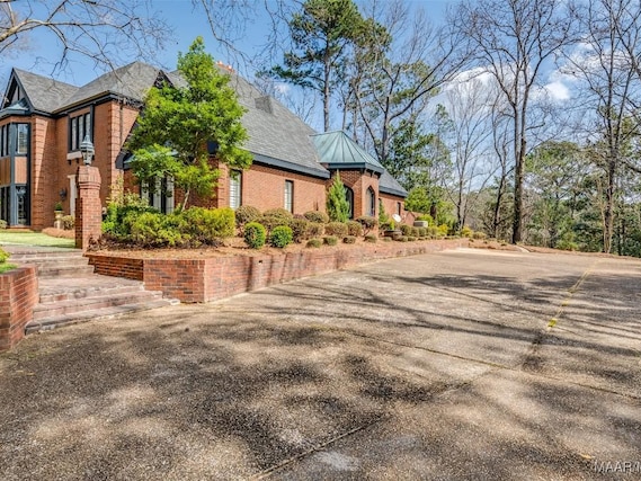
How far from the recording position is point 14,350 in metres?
4.15

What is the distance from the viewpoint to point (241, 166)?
34.5ft

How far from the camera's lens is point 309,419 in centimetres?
281

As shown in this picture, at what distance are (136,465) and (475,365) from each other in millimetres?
3247

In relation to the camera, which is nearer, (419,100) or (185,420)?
(185,420)

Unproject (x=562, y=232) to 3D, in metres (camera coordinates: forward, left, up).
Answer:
(35.95, -22.49, 0.74)

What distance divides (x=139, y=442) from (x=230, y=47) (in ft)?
17.1

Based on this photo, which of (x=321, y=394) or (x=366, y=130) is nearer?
(x=321, y=394)

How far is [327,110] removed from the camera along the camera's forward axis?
101 feet

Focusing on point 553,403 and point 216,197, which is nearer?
point 553,403

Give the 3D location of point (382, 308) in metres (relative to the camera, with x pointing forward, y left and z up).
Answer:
(6.62, -1.07, -1.18)

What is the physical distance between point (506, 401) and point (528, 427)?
0.42 meters

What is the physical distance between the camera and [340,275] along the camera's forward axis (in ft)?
34.2

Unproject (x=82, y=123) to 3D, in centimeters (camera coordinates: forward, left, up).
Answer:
(1799, 1163, 573)

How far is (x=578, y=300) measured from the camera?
7.40 metres

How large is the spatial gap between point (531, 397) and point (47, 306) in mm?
6182

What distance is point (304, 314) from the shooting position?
6.14m

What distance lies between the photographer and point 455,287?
28.1 ft

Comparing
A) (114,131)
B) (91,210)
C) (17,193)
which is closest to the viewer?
(91,210)

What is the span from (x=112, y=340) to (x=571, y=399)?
4897 millimetres

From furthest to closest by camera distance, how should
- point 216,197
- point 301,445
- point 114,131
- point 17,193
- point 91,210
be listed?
1. point 17,193
2. point 114,131
3. point 216,197
4. point 91,210
5. point 301,445

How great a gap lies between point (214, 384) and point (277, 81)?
1203 inches

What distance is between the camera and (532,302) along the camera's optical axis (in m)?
7.17
